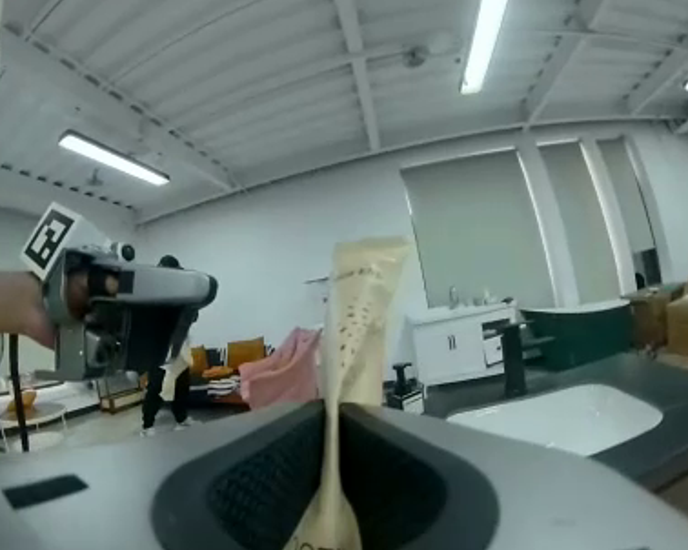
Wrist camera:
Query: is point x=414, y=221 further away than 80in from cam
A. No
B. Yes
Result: B.
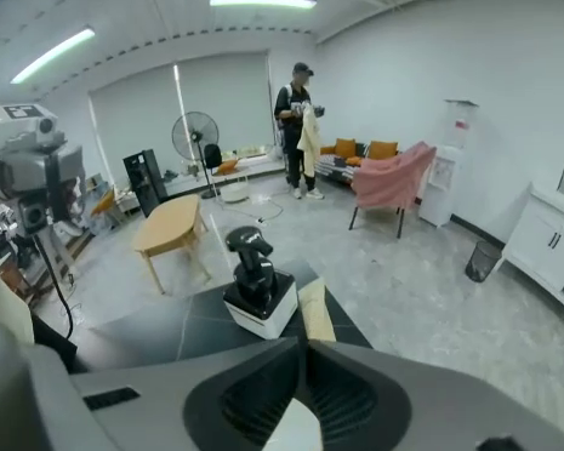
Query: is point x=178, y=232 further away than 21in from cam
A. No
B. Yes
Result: B.
